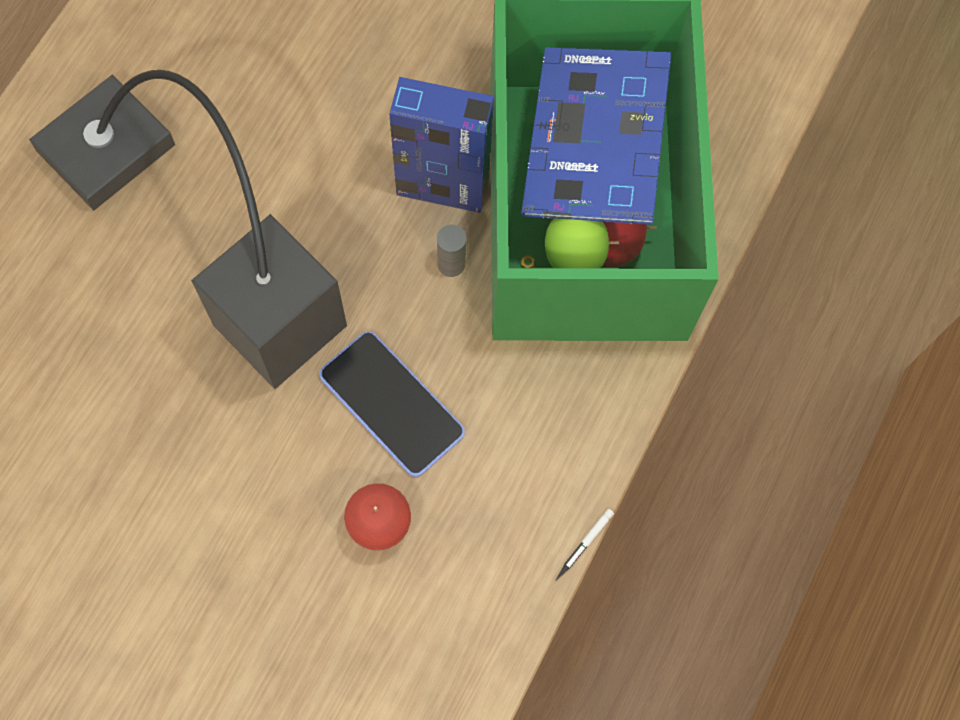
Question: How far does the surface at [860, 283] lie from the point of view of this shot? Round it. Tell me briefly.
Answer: Close to 8 feet.

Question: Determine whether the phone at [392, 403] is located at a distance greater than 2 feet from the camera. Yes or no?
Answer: Yes

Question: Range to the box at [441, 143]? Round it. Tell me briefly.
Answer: Depth: 4 feet.

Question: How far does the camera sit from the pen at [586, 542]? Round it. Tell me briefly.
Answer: About 4 feet.

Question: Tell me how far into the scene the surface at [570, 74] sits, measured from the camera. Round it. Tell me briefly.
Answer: About 4 feet.

